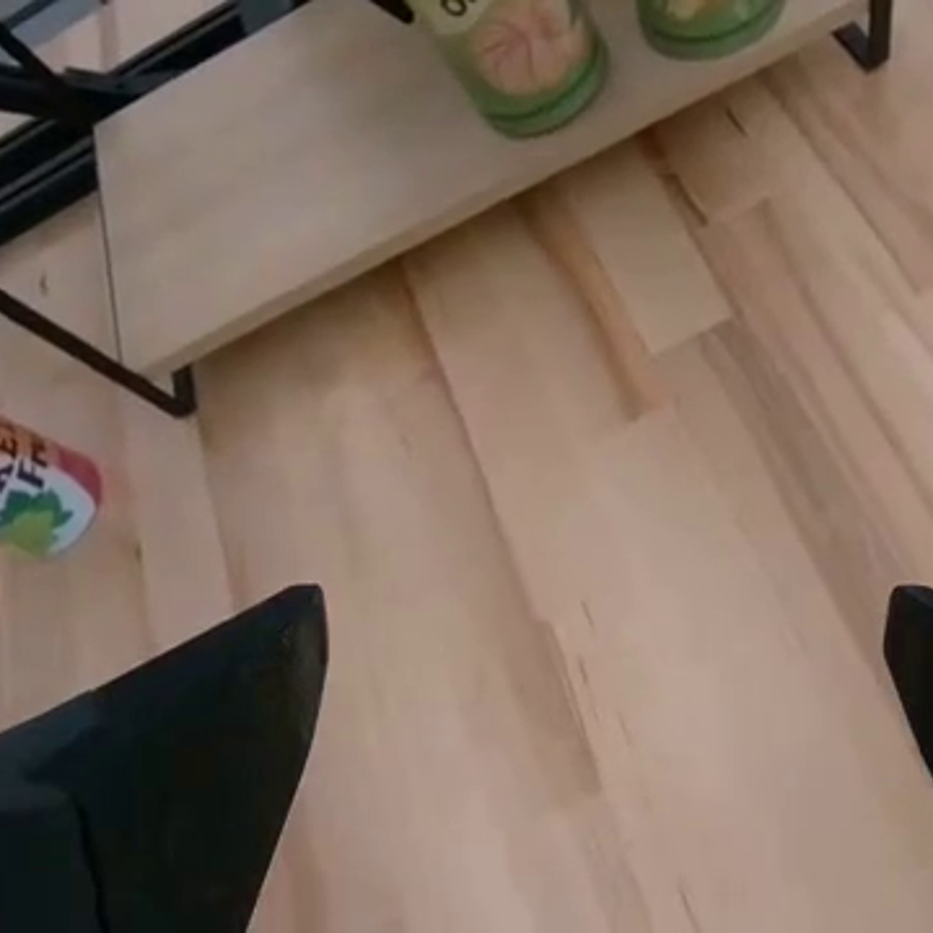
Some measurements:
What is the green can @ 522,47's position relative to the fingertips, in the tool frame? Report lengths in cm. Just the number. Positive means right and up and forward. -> (-1.9, 10.1, 31.6)
